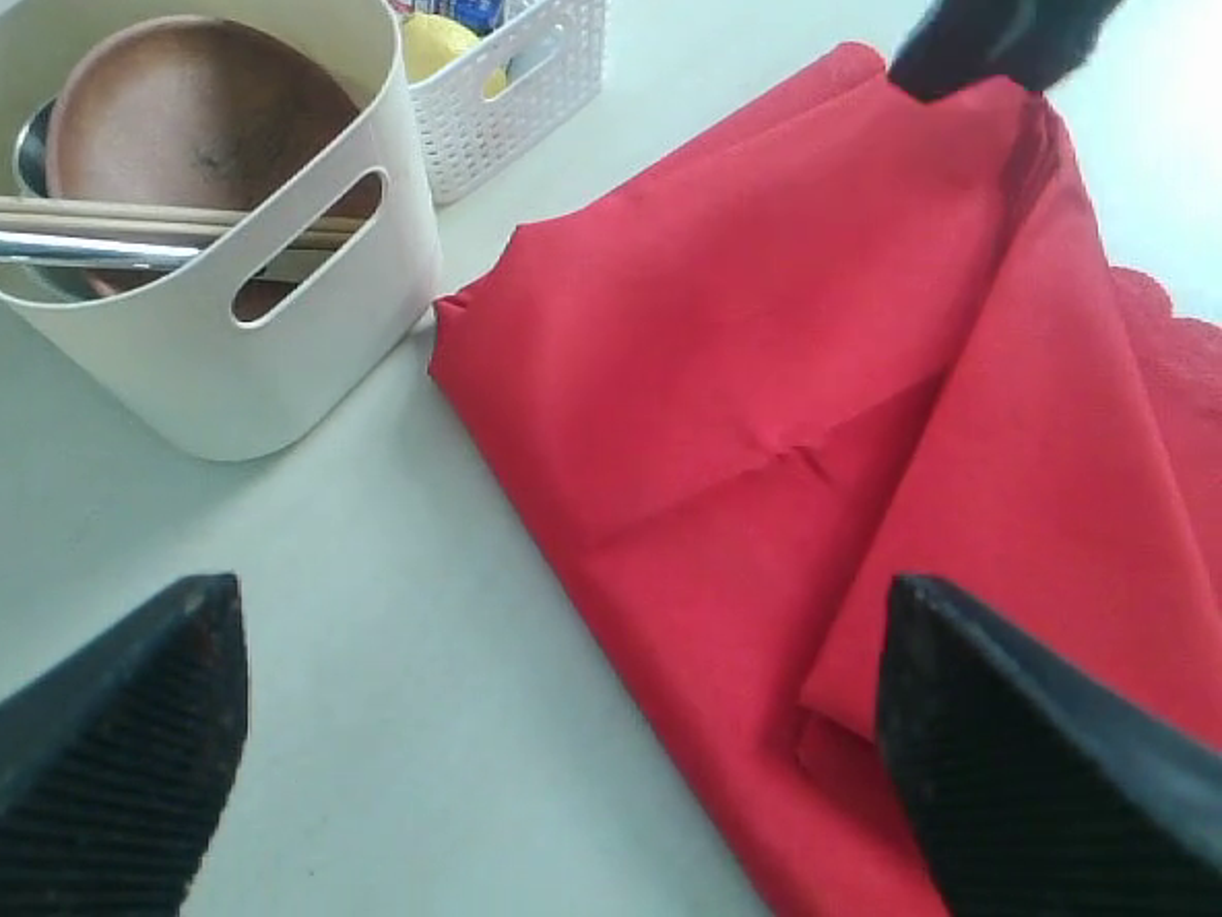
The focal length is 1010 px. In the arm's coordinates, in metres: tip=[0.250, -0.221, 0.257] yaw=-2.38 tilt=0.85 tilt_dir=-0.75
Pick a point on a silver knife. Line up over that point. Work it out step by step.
Silver knife: pixel (25, 244)
Spot straight below the gripper: (617, 833)
Gap right in the image ≈ -0.192 m
Gap up in the image ≈ 0.173 m
Image right, in the arm's axes = (cos(yaw), sin(yaw)) = (cos(-2.38), sin(-2.38)) = (-0.724, -0.690)
Image up, in the arm's axes = (-sin(yaw), cos(yaw)) = (0.690, -0.724)
Move = gap right × image right + gap up × image up = -0.192 × (-0.724, -0.690) + 0.173 × (0.690, -0.724) = (0.258, 0.007) m
Target = tip + move = (0.250, -0.221) + (0.258, 0.007) = (0.508, -0.214) m
Length of the move = √(0.258² + 0.007²) = 0.258 m
Lined up before moving (within 0.02 m)? 0.258 ≥ 0.02, so no
